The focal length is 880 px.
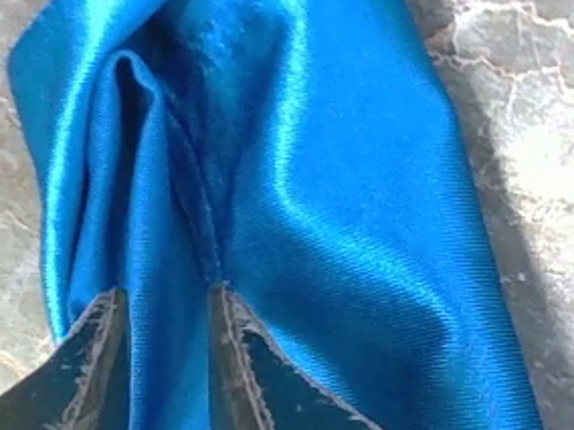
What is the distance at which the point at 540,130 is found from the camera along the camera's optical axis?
0.478 feet

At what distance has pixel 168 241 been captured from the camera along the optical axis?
162 mm

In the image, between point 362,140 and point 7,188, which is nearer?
point 362,140

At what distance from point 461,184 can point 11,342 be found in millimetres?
120

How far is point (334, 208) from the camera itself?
14.5cm

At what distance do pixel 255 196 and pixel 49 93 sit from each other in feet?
0.155

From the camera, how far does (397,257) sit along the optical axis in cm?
14.1

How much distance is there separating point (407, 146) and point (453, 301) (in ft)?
0.086

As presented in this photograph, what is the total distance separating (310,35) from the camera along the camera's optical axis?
0.484ft

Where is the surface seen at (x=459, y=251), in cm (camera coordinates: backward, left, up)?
(-14.0, -2.6, -0.6)

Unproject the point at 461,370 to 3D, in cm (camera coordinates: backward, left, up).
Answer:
(-13.5, -2.6, -2.3)

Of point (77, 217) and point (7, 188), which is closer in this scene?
point (77, 217)

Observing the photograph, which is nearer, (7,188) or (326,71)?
(326,71)

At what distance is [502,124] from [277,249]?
0.138ft

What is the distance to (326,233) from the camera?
0.473 ft

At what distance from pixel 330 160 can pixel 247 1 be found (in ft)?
0.107

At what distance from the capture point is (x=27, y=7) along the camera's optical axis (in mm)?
214

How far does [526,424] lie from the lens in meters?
0.133

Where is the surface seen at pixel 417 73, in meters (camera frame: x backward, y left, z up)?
(-0.148, -0.021, 0.023)

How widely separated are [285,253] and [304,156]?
17 millimetres

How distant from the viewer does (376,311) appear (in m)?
0.142
